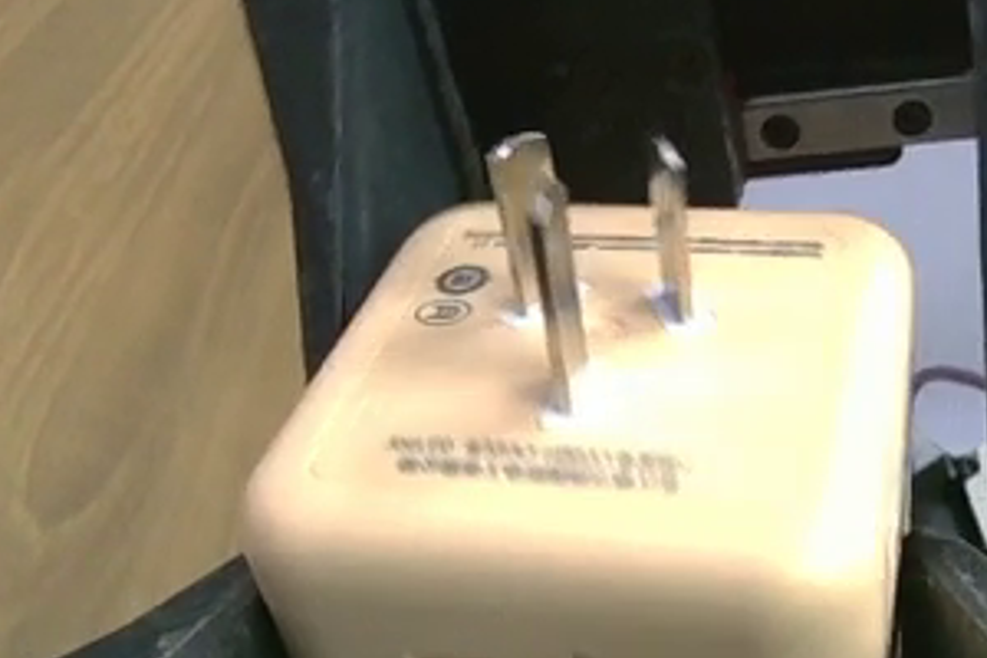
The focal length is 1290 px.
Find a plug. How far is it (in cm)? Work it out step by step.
Location: (574, 528)
Edges: (249, 502), (894, 558)
Span in the image = sqrt((894 - 249)^2 + (558 - 502)^2) = 647 px
True span: about 5.5 cm
Distance from the camera = focal length * true span / span in the image = 1290 * 5.5 / 647 = 11.0 cm
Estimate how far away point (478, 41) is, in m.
0.18
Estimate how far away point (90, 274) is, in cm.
45.0
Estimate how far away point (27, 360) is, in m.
0.41
